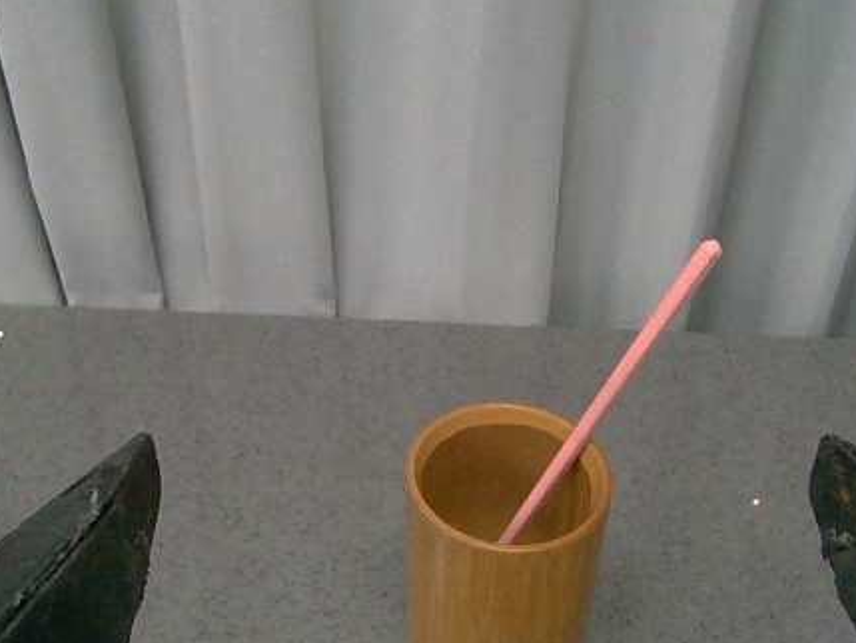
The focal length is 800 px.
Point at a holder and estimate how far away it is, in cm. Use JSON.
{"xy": [503, 594], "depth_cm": 29.4}
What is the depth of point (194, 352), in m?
0.600
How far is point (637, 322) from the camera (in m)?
0.652
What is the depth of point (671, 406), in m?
0.548
